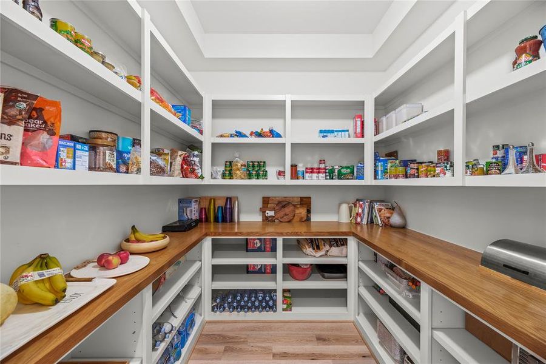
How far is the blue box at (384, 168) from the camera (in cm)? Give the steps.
Edge pixels: (384, 157), (384, 179)
Real span: about 21.7 cm
Span in the image = 179 - 157 = 22 px
Focal length: about 210 px
Distance = focal length * real span / span in the image = 210 * 21.7 / 22 = 207.1 cm
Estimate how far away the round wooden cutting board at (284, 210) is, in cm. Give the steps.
Edge pixels: (284, 200), (284, 222)
Real span: about 25.3 cm
Span in the image = 222 - 200 = 22 px
Distance = focal length * real span / span in the image = 210 * 25.3 / 22 = 241.5 cm
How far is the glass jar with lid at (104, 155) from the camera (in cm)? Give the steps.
Edge pixels: (102, 139), (102, 171)
Real span: about 15.3 cm
Span in the image = 171 - 139 = 32 px
Distance = focal length * real span / span in the image = 210 * 15.3 / 32 = 100.4 cm
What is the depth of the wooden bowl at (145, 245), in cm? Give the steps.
Edge pixels: (120, 247), (169, 242)
Real span: about 31.3 cm
Span in the image = sqrt((169 - 120)^2 + (247 - 242)^2) = 49 px
Distance = focal length * real span / span in the image = 210 * 31.3 / 49 = 134.1 cm
